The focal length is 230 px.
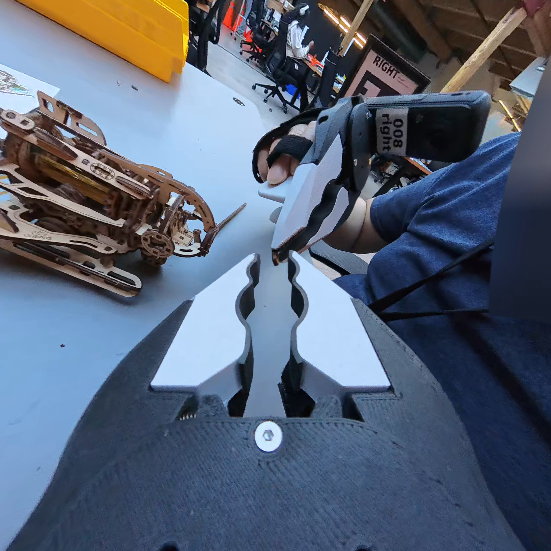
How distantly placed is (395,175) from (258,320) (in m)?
2.877

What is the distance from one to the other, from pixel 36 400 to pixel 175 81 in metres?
0.601

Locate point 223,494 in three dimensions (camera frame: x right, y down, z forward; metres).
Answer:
(-0.010, 0.040, 0.042)

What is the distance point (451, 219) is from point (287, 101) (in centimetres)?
527.1

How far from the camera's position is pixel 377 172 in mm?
4413

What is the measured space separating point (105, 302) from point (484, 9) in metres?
7.440

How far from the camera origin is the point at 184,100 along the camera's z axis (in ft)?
1.476

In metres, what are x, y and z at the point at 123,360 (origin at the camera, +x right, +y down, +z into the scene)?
(-0.047, 0.026, 0.071)

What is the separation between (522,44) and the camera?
4.323 metres

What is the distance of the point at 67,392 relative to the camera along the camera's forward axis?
0.434 ft

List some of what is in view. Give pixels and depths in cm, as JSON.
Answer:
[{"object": "wooden model", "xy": [89, 205], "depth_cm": 15.7}, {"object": "counter", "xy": [184, 113], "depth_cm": 41.8}, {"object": "navy sleeve", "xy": [441, 203], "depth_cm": 30.1}]

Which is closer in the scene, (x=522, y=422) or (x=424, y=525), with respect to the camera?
(x=424, y=525)

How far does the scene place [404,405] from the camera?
0.194ft

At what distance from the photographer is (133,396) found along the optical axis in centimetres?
6.2

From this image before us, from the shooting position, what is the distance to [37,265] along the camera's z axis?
0.162m

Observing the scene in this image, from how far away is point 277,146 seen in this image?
18.4 centimetres

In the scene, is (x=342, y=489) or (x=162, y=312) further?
(x=162, y=312)

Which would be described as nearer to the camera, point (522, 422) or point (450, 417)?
point (450, 417)
